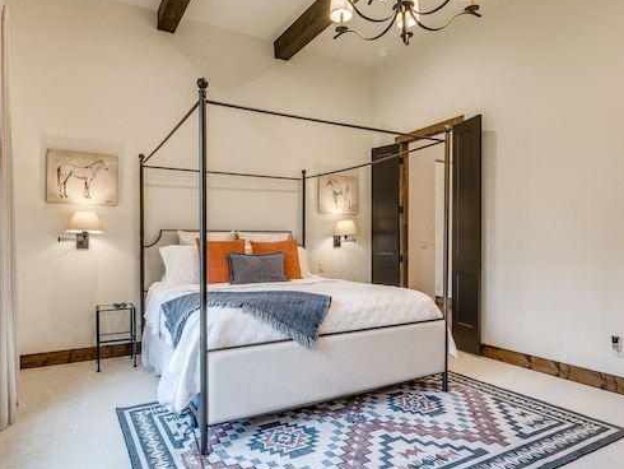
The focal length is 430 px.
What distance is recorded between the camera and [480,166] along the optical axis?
398 cm

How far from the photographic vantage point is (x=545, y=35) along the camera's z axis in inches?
142

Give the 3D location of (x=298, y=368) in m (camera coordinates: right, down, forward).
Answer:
(-0.08, 0.77, 2.42)

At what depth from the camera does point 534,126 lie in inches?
144

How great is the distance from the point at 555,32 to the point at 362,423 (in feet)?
11.2

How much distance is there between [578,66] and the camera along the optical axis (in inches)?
132

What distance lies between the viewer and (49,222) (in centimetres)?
371

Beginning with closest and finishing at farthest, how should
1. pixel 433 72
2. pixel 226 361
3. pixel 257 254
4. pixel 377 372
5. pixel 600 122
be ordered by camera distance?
pixel 226 361
pixel 377 372
pixel 600 122
pixel 257 254
pixel 433 72

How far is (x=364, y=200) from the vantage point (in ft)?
18.1

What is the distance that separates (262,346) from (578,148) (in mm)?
2853

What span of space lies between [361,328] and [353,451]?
2.53 feet

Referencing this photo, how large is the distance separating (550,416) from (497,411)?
309 mm

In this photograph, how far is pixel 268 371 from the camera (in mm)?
2321

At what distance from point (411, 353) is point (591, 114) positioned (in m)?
2.28

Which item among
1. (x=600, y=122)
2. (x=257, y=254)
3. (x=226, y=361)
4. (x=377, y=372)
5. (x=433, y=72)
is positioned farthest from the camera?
(x=433, y=72)

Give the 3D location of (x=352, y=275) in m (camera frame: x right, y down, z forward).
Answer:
(0.50, 0.52, 5.33)

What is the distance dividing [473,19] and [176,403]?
4.28 meters

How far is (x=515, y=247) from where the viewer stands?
3.79m

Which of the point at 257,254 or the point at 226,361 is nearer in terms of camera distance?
the point at 226,361

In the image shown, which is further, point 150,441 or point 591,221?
point 591,221

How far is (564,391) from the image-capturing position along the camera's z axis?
3.04 m

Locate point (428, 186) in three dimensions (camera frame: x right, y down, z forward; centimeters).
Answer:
(161, -65, 592)

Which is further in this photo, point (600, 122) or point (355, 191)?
point (355, 191)
